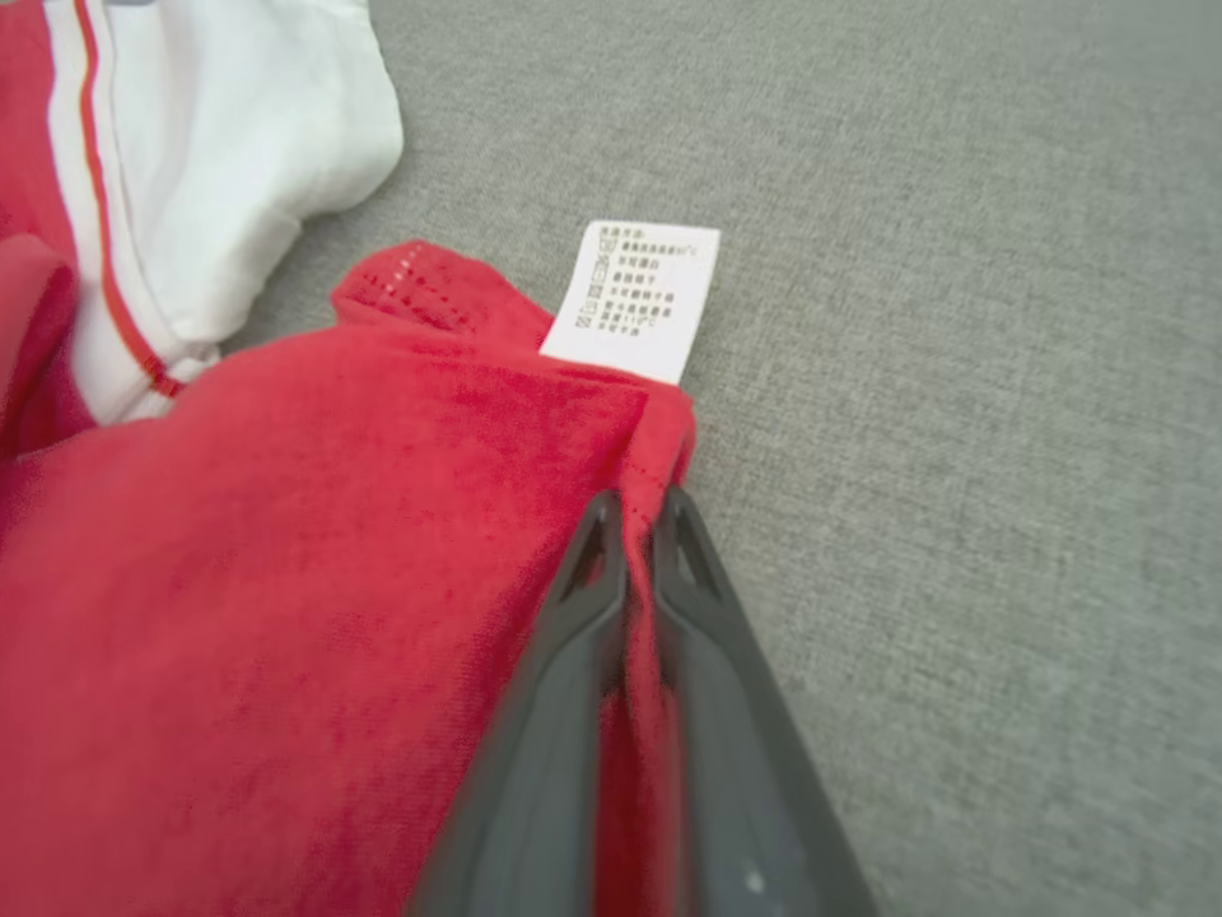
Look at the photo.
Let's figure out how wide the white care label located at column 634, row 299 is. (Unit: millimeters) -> 25 millimeters
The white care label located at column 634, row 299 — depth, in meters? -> 0.111 meters
